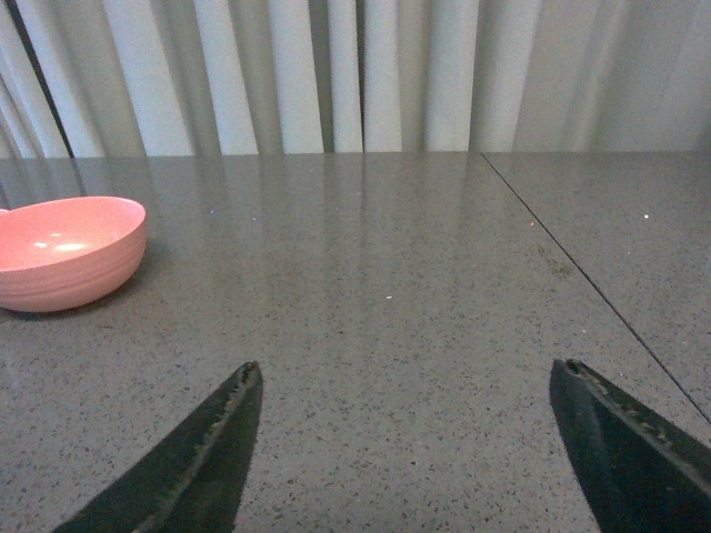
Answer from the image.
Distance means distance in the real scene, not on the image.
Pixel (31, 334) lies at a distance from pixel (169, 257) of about 13.0 cm.
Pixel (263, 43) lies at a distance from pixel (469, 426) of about 61.6 cm.
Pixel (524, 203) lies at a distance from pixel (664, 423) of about 48.0 cm.
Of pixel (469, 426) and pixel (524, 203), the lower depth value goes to pixel (469, 426).
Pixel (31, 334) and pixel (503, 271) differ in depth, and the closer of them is pixel (31, 334).
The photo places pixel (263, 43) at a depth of 64.5 cm.
